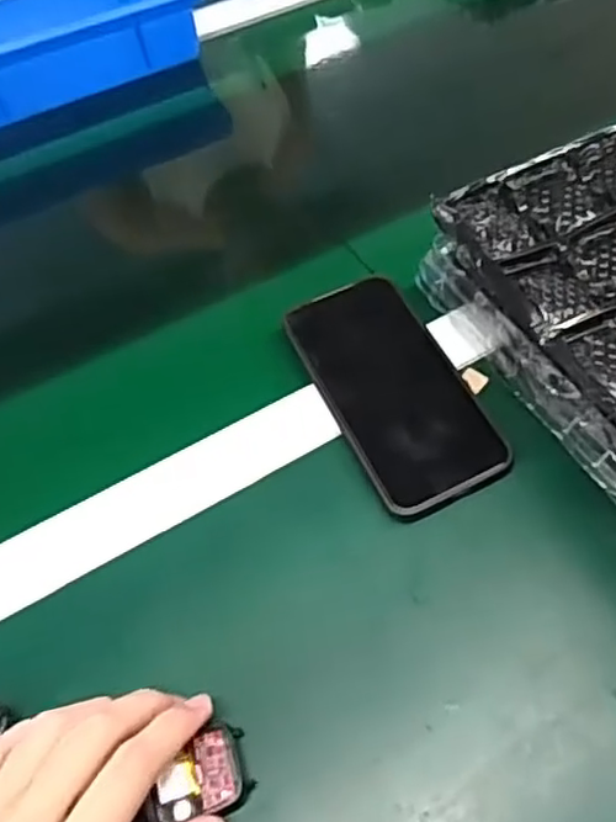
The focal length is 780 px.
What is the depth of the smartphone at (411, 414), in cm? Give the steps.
Edge pixels: (336, 291), (459, 499)
True size across the view ≈ 14.3 cm
Size in pixels = √((459 − 336)² + (499 − 291)²) = 242 px
Distance from the camera = focal length × true size ÷ size in pixels = 780 × 14.3 ÷ 242 = 46.1 cm
